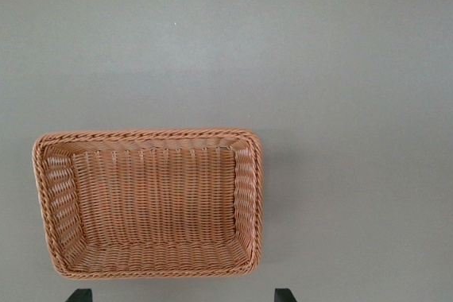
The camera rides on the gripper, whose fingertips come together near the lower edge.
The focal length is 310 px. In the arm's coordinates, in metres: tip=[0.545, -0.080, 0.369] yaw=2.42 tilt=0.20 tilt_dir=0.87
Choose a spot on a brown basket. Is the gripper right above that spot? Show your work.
Brown basket: at (140, 203)
Going straight down, the gripper lands at: (195, 154)
Error right in the image ≈ -0.099 m
Error up in the image ≈ -0.084 m
Image right, in the arm's axes = (cos(yaw), sin(yaw)) = (cos(2.42), sin(2.42)) = (-0.751, 0.661)
Image up, in the arm's axes = (-sin(yaw), cos(yaw)) = (-0.661, -0.751)
Move = error right · image right + error up · image up = -0.099 · (-0.751, 0.661) + (-0.084) · (-0.661, -0.751) = (0.130, -0.002) m
Goal = tip + move = (0.545, -0.080) + (0.130, -0.002) = (0.675, -0.082) m
Length of the move = √(0.130² + (-0.002)²) = 0.130 m
Lined up (within 0.02 m)? 0.130 ≥ 0.02, so no
